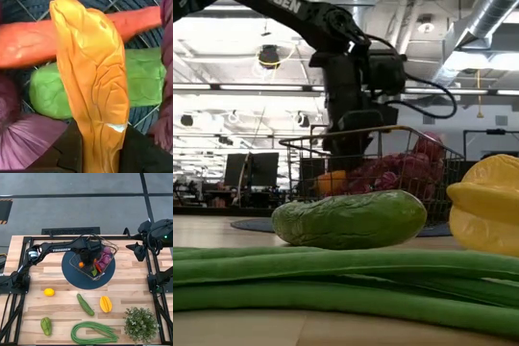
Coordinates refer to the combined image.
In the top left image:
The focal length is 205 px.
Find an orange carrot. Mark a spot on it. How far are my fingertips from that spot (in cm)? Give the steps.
Where the fingertips would meet: pixel (94, 129), depth ≈ 11.0 cm
Orange carrot: pixel (92, 92), depth ≈ 7.8 cm
Ahead = object depth - fingertip depth = 7.8 - 11.0 = -3.2 cm
Right of the fingertips ≈ -0.4 cm
Down from the fingertips ≈ -2.0 cm
Straight-line distance = sqrt(ahead^2 + right^2 + down^2) = sqrt((-3.2)^2 + (-0.4)^2 + (-2.0)^2) = 3.8 cm
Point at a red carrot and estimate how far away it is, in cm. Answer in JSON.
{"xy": [29, 41], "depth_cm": 13.4}
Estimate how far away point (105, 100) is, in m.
0.078
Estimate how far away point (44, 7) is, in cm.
15.6
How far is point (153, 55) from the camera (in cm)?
13.9
